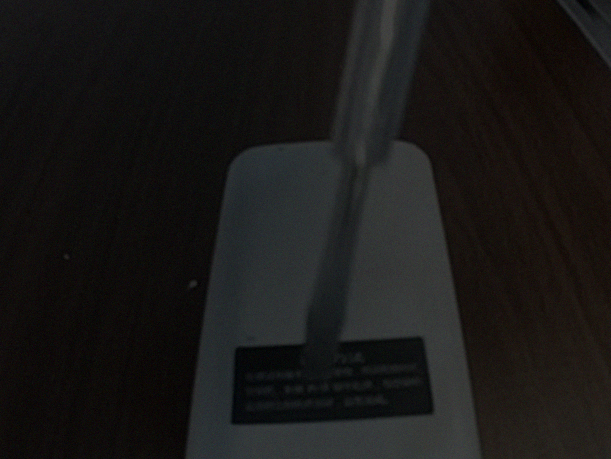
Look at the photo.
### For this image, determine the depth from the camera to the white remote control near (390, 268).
11.8 cm

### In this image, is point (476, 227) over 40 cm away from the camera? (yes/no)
no

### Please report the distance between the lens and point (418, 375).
10.0 cm

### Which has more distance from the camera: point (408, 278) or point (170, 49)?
point (170, 49)

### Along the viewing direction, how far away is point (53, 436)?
11.7 cm

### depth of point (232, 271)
12.3 cm

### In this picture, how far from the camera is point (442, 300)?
11.3 cm

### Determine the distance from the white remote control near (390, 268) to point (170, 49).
16.8 cm

